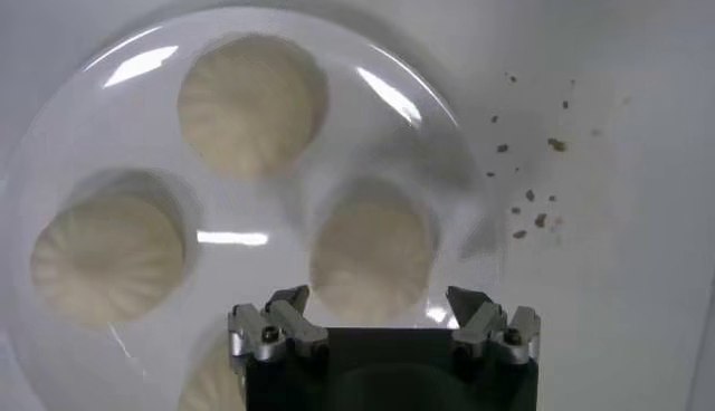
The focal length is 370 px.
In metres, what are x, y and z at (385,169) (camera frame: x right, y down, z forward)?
(0.017, -0.028, 0.255)

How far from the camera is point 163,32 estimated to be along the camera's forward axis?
22.2cm

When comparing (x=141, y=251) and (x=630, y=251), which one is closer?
(x=141, y=251)

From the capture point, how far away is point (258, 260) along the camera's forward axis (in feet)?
0.849

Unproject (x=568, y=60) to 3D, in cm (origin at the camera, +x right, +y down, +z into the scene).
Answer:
(14.9, -10.8, 26.6)

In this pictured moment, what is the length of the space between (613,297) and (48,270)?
384mm

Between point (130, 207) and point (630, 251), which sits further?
point (630, 251)

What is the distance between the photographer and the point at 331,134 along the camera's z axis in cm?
25.1

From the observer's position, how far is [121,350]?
0.256 m

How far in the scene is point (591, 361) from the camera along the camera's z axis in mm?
290

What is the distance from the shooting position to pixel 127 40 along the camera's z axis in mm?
222

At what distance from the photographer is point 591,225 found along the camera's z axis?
0.279 m

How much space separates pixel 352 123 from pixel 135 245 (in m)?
0.155

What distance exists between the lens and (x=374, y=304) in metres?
0.256

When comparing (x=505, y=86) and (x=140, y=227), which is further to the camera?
(x=505, y=86)

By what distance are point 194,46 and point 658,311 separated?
388 mm

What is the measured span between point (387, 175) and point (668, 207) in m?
0.221

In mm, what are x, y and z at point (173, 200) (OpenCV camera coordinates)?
(-128, -6, 250)

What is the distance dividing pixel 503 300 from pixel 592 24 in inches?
8.35

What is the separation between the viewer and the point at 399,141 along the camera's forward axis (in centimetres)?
24.9
